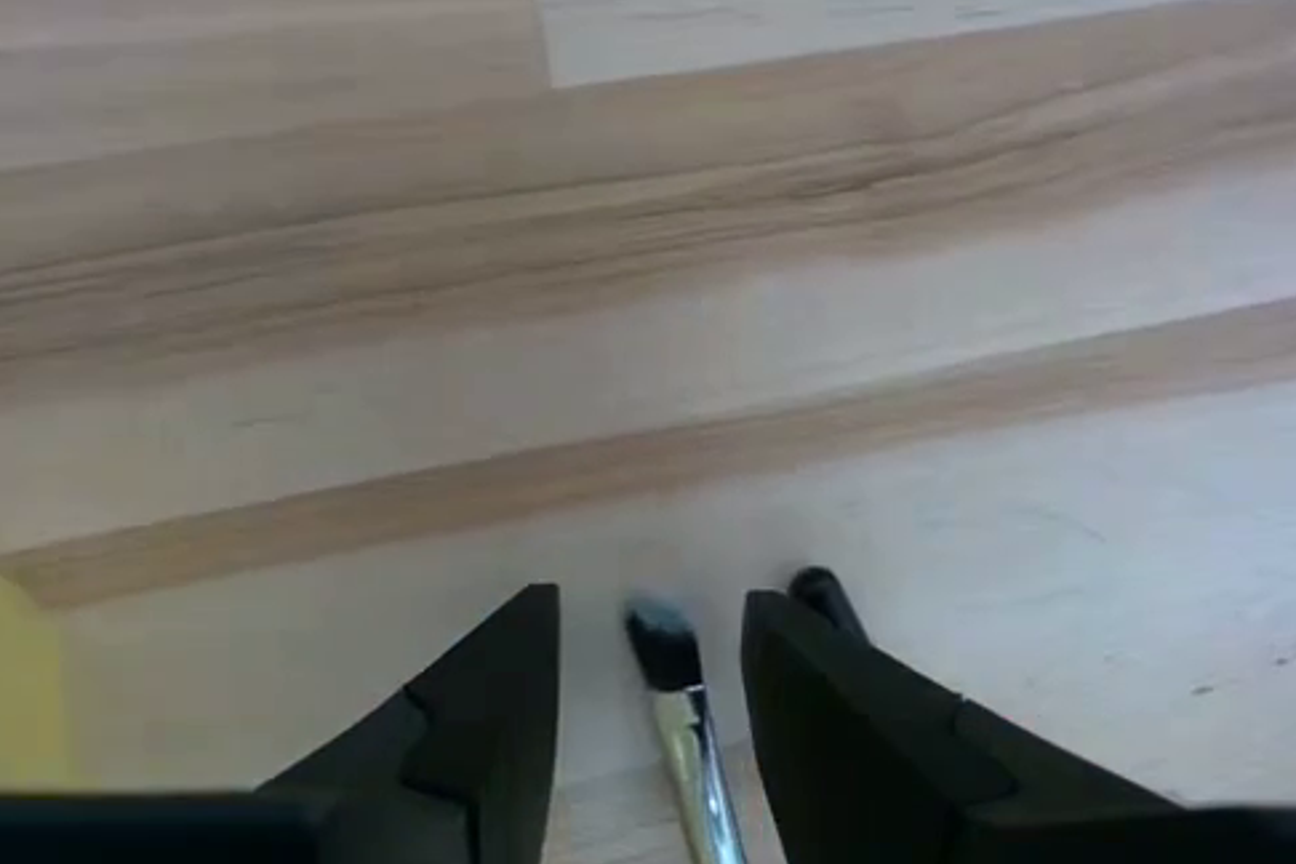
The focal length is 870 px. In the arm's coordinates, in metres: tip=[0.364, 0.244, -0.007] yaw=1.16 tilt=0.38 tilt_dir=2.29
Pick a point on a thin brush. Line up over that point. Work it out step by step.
Thin brush: at (684, 750)
Spot straight below the gripper: (646, 615)
Error right in the picture ≈ 0.006 m
Error up in the picture ≈ -0.018 m
Picture right, in the arm's axes = (cos(yaw), sin(yaw)) = (cos(1.16), sin(1.16)) = (0.399, 0.917)
Picture up, in the arm's axes = (-sin(yaw), cos(yaw)) = (-0.917, 0.399)
Move = error right × picture right + error up × picture up = 0.006 × (0.399, 0.917) + (-0.018) × (-0.917, 0.399) = (0.019, -0.002) m
Target = tip + move = (0.364, 0.244) + (0.019, -0.002) = (0.383, 0.242) m
Distance to move = √(0.019² + (-0.002)²) = 0.019 m
Lined up before the move (within 0.02 m)? 0.019 < 0.02, so yes
